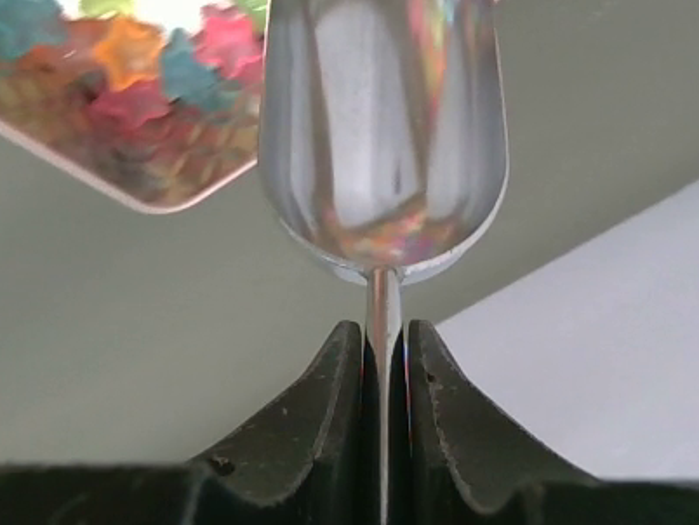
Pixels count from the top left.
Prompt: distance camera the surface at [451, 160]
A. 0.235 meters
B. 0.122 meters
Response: B

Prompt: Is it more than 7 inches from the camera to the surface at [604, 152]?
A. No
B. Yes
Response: B

